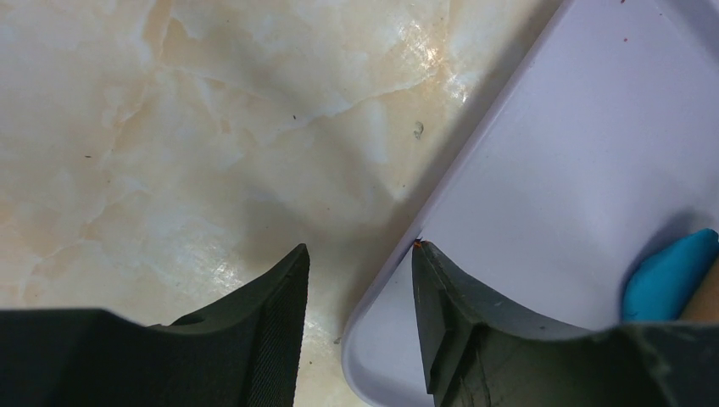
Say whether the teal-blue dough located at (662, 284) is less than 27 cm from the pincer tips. yep
